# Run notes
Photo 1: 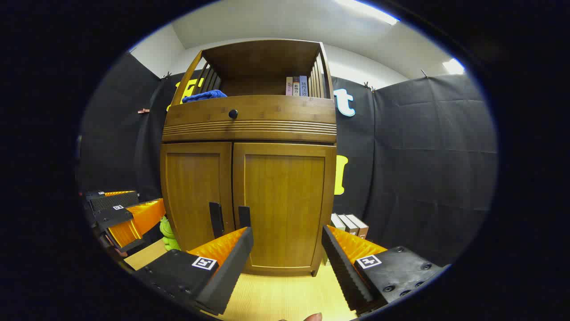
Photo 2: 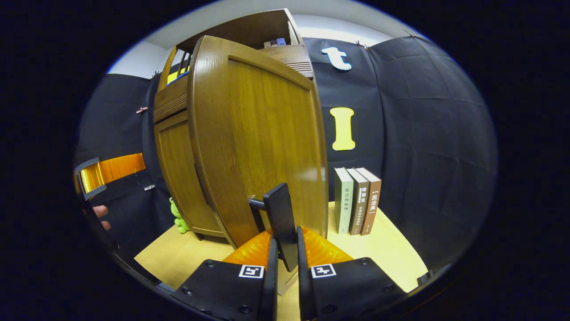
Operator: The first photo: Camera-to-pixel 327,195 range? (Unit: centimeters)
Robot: 37.4
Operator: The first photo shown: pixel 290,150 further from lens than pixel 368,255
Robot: yes
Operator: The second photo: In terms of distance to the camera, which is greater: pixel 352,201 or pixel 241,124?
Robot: pixel 352,201
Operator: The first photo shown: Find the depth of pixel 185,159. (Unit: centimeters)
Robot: 35.5
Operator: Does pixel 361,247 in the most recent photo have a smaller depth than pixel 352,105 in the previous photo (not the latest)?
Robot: yes
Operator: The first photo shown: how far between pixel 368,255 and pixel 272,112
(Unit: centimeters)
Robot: 39.2
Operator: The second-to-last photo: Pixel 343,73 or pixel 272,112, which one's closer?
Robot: pixel 272,112
